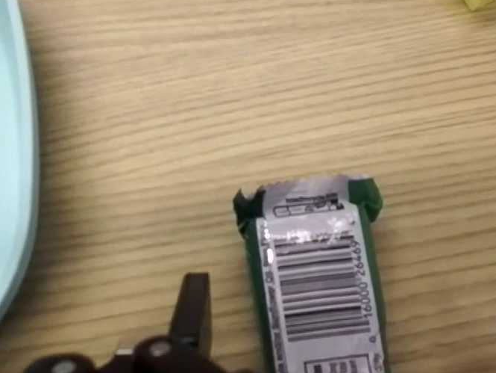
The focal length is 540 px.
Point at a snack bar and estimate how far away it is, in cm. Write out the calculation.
Pixel: (321, 297)
Edges: (255, 304), (380, 289)
Span in the image = sqrt((380 - 255)^2 + (304 - 289)^2) = 126 px
True span ≈ 3.9 cm
Depth = focal length * true span / span in the image = 540 * 3.9 / 126 = 16.7 cm
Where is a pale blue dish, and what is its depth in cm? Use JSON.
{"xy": [24, 154], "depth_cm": 16.9}
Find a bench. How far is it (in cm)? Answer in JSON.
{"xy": [250, 102], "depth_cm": 20.8}
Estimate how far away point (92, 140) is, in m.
0.204
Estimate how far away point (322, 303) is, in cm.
16.4
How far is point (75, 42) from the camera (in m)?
0.215
